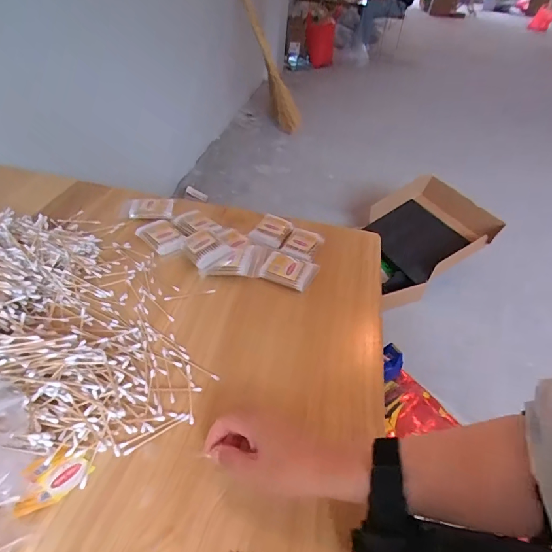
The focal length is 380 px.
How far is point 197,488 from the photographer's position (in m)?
0.351

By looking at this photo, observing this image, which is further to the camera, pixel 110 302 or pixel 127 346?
pixel 110 302

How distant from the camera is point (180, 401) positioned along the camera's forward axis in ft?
1.377

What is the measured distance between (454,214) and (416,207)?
22.0 centimetres

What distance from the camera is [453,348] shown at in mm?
1300

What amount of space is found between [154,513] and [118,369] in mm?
153

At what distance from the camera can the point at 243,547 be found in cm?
32.3

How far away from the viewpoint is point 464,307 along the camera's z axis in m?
1.331

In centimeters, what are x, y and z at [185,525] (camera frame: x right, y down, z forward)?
(-7.8, 21.5, 32.9)

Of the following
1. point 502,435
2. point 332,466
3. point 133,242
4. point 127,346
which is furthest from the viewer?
point 133,242

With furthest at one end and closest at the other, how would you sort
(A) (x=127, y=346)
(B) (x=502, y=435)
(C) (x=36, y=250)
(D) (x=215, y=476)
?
(C) (x=36, y=250) > (A) (x=127, y=346) > (D) (x=215, y=476) > (B) (x=502, y=435)

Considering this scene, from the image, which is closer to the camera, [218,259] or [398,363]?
[218,259]

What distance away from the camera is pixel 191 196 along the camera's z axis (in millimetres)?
1793

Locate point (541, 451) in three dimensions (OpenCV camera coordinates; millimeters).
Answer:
(172, 114, 246)

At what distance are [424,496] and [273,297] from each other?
32.3cm

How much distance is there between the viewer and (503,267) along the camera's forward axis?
1.366 metres

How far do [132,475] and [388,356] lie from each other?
2.714 feet

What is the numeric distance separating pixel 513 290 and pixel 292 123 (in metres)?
1.957

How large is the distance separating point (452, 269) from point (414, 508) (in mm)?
1181

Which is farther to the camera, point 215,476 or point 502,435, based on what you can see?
point 215,476

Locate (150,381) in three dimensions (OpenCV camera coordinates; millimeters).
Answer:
(-142, 120, 431)

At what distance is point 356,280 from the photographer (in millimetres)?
606

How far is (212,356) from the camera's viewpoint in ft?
1.528
